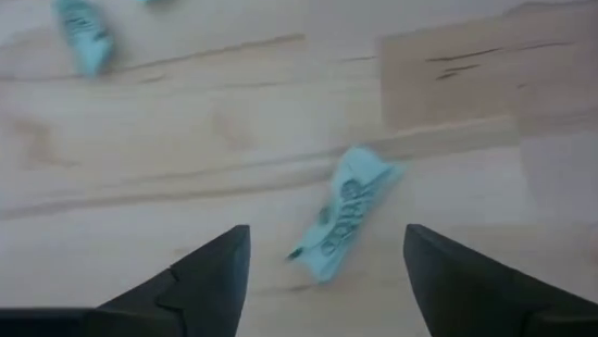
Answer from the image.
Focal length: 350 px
### Estimate how far the point at 189,189 lies from the point at 192,99 in the physical scene. Answer in a sentence.
Measured point to point, the point at 192,99 and the point at 189,189 are 0.045 m apart.

### If I'm looking through this camera, how far away is the point at 163,29? Answer in a sentence.
Relative to the camera, the point at 163,29 sits at a depth of 0.184 m.

### How far apart are the point at 473,297 and the point at 418,229 in real space, point to point? Answer in a sentence.
As the crow flies, the point at 473,297 to the point at 418,229 is 0.031 m.

### Work out how far the point at 473,297 is from the camera's viewpoint. Answer in a sentence.
The distance from the camera to the point at 473,297 is 0.072 m.

### Which one's nearer, the point at 418,229 or the point at 90,100? Answer in a sentence.
Of the point at 418,229 and the point at 90,100, the lower depth value goes to the point at 418,229.

